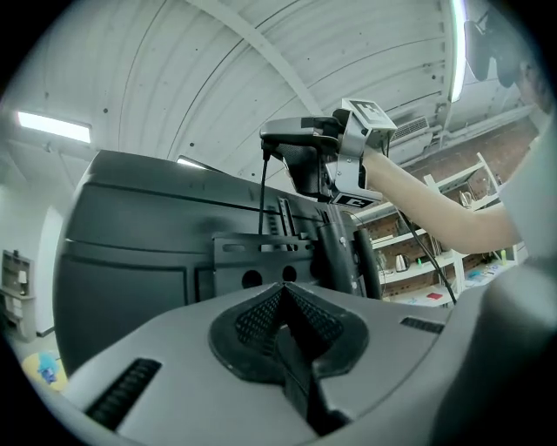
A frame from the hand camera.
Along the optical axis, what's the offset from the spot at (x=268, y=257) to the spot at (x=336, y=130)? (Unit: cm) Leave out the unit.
-5.6
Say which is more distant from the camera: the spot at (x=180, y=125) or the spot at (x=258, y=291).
spot at (x=180, y=125)
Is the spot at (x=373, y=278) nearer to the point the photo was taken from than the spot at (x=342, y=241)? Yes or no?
no
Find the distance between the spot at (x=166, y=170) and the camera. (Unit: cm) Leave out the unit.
23.3
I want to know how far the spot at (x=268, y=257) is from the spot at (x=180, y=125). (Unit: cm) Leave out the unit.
178.3
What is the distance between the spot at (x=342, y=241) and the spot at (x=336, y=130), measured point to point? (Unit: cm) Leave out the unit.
19.6
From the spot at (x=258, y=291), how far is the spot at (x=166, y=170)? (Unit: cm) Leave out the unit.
32.7
